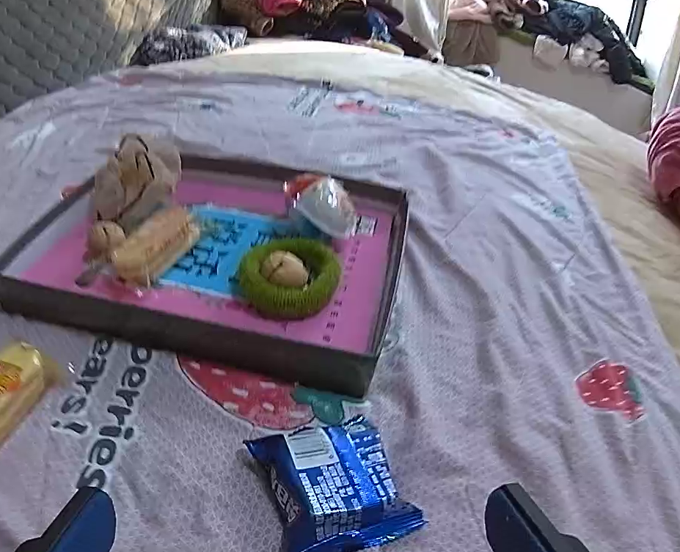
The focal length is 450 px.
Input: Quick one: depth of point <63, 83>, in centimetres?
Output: 86.0 centimetres
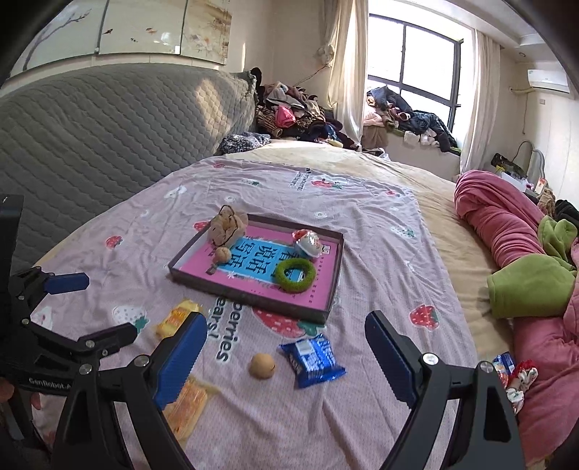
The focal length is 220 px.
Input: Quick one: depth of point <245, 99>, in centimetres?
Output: 137.1 centimetres
